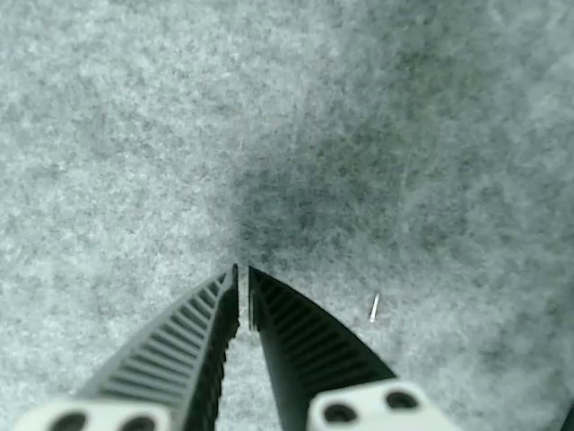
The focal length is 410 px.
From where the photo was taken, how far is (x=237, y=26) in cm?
9.9

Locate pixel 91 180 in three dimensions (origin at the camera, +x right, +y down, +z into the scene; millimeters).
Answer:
(-51, -9, 112)

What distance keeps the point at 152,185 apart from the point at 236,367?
0.196 feet

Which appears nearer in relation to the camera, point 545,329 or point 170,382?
point 170,382

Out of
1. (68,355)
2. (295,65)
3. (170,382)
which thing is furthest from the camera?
(68,355)

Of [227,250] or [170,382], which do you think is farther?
[227,250]

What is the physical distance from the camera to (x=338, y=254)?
114mm

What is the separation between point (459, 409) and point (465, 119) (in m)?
0.09

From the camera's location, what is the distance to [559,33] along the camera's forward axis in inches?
3.84

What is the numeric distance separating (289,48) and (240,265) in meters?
0.06

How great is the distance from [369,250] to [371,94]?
4.1 centimetres

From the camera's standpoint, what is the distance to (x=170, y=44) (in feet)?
0.33

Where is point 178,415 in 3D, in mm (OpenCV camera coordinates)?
(-17, 35, 71)

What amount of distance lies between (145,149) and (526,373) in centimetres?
12.9

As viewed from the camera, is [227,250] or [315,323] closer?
[315,323]

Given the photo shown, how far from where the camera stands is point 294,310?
0.10 meters

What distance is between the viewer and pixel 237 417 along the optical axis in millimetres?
130

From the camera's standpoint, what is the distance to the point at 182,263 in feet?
0.38

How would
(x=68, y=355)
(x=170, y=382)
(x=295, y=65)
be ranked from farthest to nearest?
(x=68, y=355) > (x=295, y=65) > (x=170, y=382)

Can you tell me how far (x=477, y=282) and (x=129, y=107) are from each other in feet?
0.35

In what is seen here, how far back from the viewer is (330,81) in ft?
0.34

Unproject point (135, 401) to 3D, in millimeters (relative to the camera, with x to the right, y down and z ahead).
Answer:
(-26, 34, 74)

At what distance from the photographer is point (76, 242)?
4.60 inches
